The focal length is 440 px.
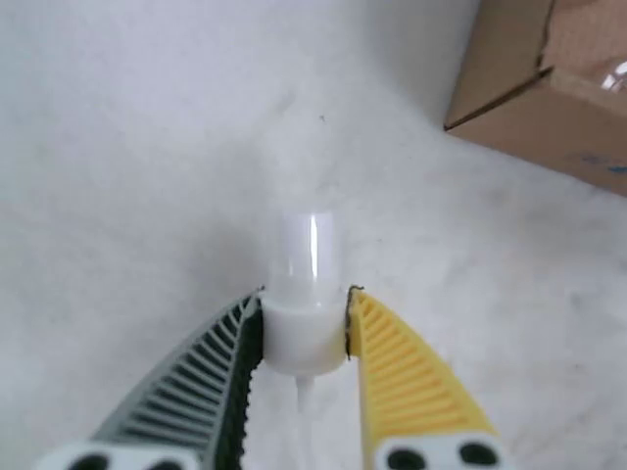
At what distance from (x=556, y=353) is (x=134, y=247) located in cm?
15.5

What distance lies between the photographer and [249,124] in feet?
0.504

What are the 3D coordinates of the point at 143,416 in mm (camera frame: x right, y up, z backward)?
(-32, -34, -83)

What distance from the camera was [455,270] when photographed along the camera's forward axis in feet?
0.526

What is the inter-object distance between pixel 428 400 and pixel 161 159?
0.113 meters

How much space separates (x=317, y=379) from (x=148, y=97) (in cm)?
11.2

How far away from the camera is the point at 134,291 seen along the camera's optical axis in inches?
5.77

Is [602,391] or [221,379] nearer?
[221,379]

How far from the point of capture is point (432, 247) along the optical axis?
0.160 metres

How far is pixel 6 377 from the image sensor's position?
0.140 metres

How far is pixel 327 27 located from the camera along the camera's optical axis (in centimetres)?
15.9

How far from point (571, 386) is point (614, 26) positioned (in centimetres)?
13.9

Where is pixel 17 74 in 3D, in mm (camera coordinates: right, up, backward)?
(-98, 53, -145)

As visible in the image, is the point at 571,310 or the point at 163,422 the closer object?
the point at 163,422

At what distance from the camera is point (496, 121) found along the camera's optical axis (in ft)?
0.425

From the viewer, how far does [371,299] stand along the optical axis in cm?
12.5

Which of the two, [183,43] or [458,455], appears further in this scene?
[183,43]

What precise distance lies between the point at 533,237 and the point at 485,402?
0.063m

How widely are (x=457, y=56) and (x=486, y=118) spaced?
48mm

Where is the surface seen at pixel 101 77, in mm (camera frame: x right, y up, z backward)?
(-71, 53, -149)

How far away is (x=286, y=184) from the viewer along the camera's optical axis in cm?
15.4
